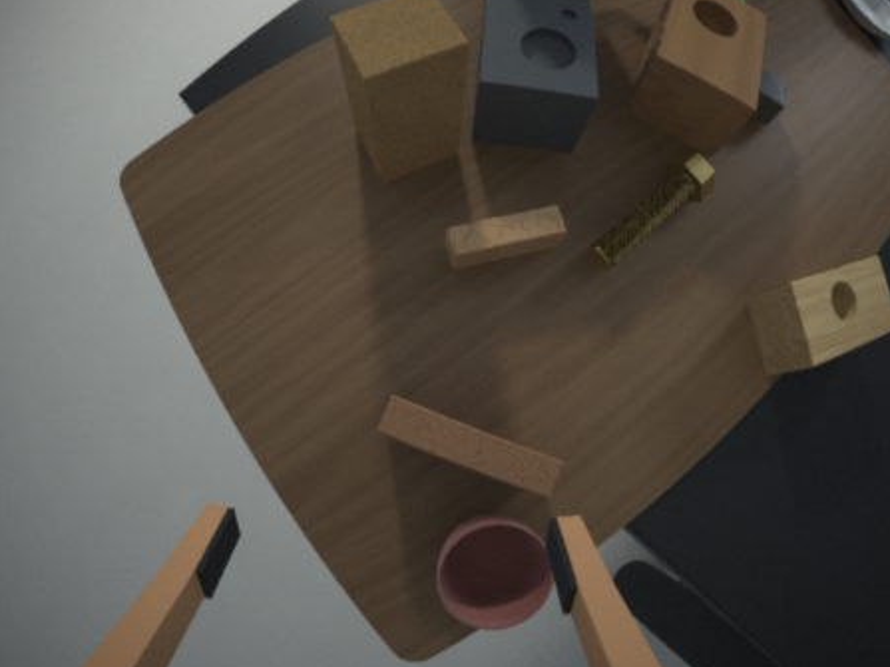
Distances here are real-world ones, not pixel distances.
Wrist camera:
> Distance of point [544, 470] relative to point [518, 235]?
11 cm
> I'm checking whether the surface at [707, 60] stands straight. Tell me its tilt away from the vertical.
90°
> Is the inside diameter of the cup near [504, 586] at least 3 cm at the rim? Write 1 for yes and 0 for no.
1
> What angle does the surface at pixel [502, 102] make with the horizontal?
90°
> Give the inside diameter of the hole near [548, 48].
3 cm
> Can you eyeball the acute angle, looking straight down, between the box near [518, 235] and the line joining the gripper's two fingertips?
14°
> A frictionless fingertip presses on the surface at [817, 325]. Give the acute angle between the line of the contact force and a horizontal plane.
90°
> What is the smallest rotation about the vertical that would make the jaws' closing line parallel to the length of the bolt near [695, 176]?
39°
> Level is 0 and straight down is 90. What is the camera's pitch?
80°
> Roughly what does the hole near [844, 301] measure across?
2 cm
